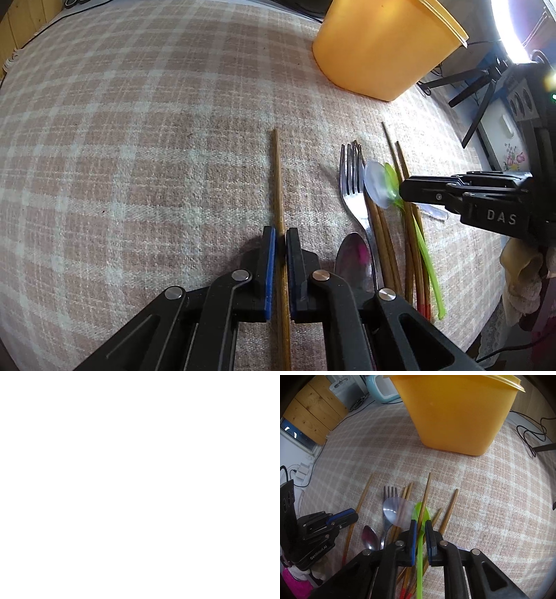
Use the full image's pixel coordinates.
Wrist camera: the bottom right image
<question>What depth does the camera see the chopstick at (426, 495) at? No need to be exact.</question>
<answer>14 cm.</answer>
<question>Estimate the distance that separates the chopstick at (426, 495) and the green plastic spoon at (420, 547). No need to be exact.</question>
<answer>7 cm.</answer>
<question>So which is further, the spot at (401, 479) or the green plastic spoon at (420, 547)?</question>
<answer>The spot at (401, 479).</answer>
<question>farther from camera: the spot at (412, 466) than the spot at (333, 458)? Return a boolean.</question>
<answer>False</answer>
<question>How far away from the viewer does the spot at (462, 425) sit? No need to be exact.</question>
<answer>9 cm.</answer>
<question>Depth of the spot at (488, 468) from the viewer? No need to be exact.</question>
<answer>14 cm.</answer>
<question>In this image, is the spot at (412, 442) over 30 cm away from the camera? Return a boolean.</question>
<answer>False</answer>
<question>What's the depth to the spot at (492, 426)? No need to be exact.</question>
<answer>8 cm.</answer>
